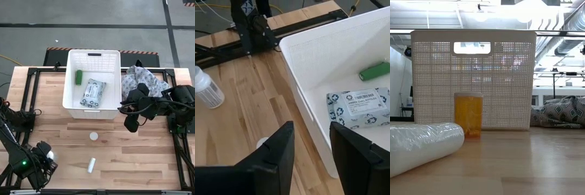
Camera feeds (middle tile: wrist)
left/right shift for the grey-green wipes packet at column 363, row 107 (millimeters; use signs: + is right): +165
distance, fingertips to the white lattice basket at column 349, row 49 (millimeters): 419
